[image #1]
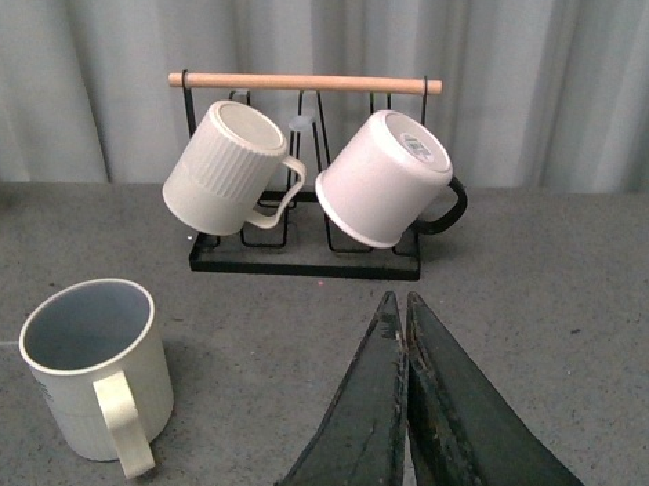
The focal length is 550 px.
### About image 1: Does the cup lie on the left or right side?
left

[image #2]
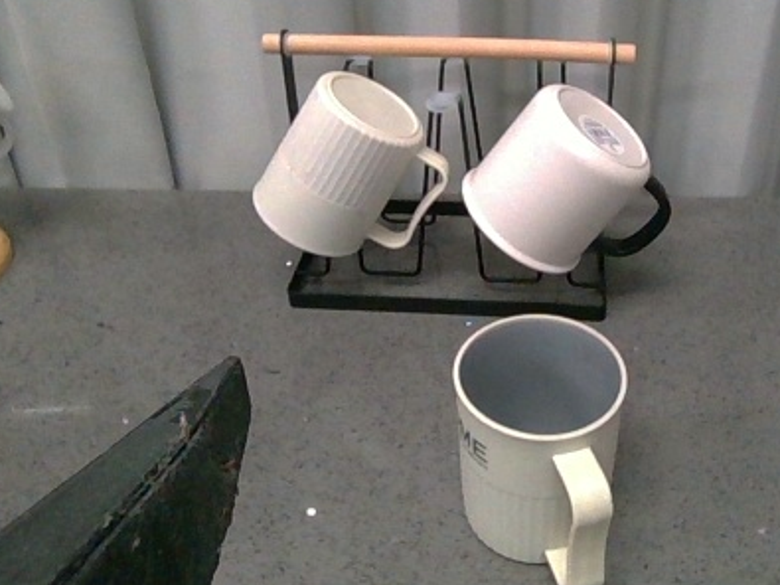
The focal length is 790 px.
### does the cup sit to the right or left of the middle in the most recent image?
right

